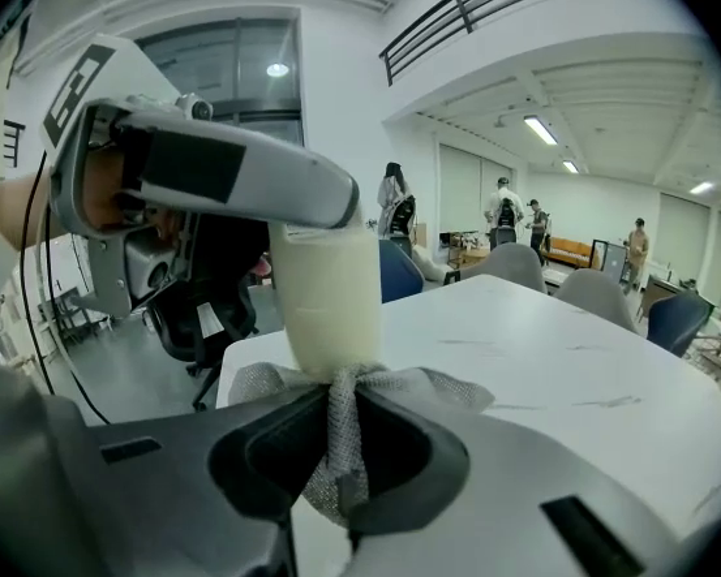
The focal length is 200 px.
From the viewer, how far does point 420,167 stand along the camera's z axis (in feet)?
9.762

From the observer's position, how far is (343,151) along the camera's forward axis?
2390 millimetres

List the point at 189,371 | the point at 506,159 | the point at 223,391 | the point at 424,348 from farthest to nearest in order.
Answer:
the point at 506,159 > the point at 189,371 > the point at 424,348 > the point at 223,391

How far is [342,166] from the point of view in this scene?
2.458 meters

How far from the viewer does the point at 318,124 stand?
83.50 inches

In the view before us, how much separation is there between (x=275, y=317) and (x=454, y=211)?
391.6 cm

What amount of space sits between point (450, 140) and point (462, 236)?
6.275ft

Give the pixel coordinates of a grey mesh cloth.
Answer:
[343,442]

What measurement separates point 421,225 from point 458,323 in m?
3.325

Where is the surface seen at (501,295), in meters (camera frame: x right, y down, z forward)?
(0.338, 0.015, 0.421)

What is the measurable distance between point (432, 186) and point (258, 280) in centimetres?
331.2

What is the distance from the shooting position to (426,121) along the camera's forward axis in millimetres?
2718

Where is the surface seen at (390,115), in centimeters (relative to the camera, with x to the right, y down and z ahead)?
(46.7, -245.9, 226.2)

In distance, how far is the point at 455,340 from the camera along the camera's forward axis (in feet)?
0.955

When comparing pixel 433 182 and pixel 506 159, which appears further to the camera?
pixel 506 159

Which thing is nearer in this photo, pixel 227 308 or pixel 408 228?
pixel 227 308

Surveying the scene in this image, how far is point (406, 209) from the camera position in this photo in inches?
78.93

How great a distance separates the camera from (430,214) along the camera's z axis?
3.361 metres
